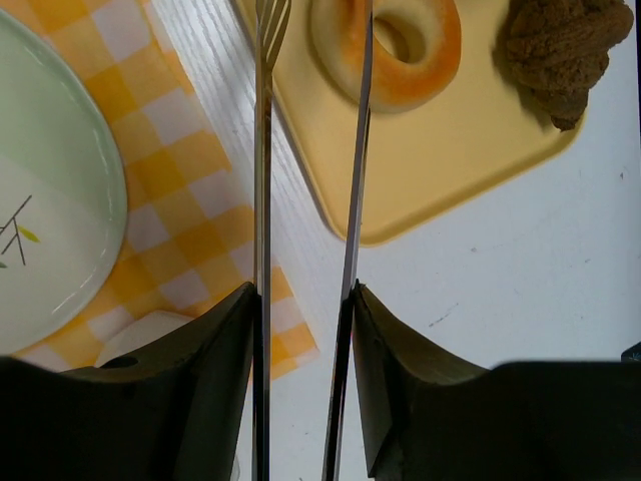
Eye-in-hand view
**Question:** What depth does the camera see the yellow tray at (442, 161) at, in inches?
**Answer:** 11.4 in

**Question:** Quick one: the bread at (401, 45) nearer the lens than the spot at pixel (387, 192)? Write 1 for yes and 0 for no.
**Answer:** 1

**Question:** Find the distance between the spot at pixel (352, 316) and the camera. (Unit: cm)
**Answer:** 13.5 cm

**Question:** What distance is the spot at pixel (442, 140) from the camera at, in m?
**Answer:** 0.285 m

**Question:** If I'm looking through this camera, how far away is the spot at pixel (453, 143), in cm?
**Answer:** 28.8 cm

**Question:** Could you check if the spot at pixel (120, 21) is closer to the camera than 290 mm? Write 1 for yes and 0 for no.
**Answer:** 1

